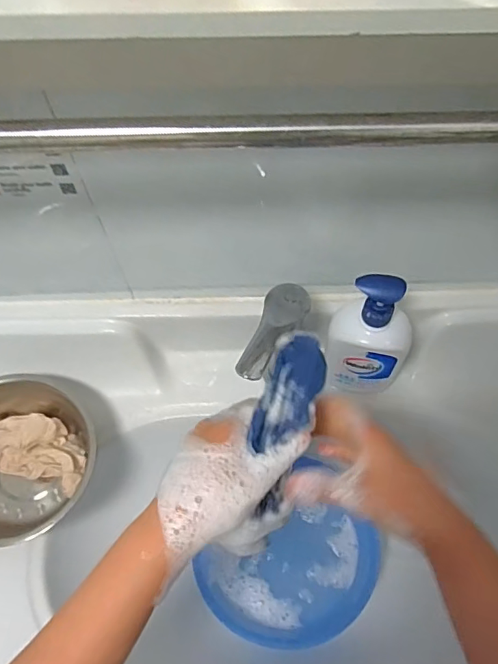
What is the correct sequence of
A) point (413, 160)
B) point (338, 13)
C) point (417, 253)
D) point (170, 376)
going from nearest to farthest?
point (338, 13) → point (413, 160) → point (417, 253) → point (170, 376)

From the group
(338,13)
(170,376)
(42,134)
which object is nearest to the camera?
(338,13)

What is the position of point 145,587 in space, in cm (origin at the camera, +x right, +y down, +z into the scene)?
(-6.1, 15.3, 28.8)

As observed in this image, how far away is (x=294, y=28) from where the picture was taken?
254 mm

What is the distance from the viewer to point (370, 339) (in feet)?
1.78

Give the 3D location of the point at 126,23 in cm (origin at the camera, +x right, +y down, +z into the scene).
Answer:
(-5.5, -13.8, 24.9)

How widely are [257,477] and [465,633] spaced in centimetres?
16.5

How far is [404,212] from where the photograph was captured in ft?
1.83

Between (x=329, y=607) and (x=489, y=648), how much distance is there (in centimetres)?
33.9

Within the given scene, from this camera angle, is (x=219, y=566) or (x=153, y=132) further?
(x=219, y=566)

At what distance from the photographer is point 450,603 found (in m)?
0.30

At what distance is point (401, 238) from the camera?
0.57 m

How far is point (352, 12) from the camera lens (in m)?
0.25

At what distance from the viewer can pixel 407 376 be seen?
0.64 metres

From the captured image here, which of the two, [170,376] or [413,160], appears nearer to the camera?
[413,160]

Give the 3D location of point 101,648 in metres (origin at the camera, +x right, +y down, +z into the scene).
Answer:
(-0.086, 0.184, 0.278)

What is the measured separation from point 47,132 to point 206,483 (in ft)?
0.75

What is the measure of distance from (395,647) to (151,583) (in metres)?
0.42

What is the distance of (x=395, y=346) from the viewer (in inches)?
21.39

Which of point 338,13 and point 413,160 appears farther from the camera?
point 413,160

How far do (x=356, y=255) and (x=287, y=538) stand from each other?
14.28 inches

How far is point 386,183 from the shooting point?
546 millimetres
